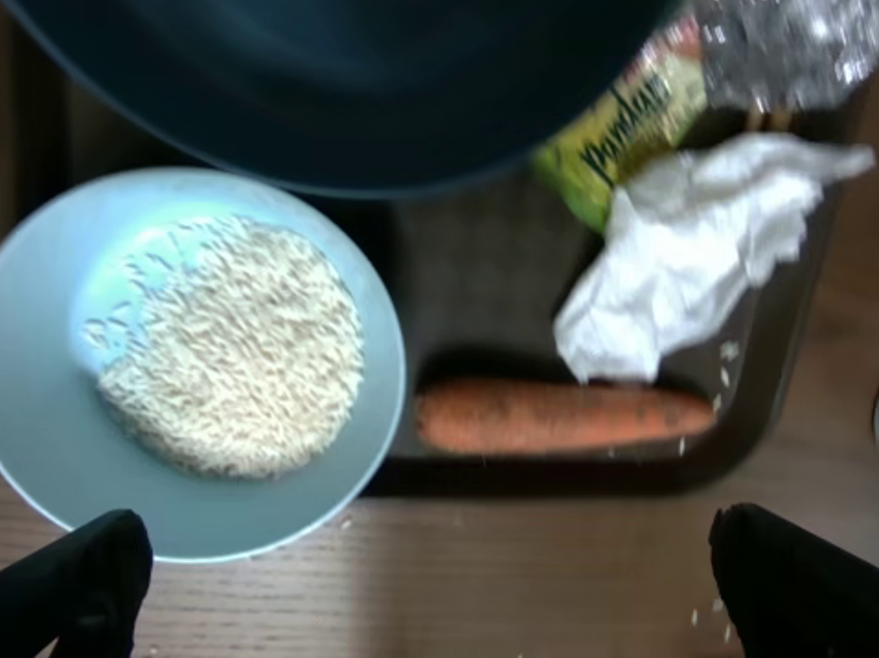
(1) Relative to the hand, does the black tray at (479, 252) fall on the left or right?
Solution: right
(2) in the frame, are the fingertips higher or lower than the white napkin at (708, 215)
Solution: lower
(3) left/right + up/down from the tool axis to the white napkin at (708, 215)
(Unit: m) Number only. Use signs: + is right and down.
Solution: [+0.10, -0.01]
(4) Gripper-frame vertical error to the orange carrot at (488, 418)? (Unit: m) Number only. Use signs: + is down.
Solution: +0.05
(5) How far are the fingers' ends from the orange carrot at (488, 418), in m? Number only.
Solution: 0.12
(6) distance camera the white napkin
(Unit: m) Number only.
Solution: 0.22
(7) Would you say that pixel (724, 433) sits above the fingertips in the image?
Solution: yes
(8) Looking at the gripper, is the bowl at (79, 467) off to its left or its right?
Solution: left
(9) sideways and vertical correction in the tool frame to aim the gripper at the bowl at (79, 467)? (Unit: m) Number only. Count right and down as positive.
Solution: [-0.11, +0.05]
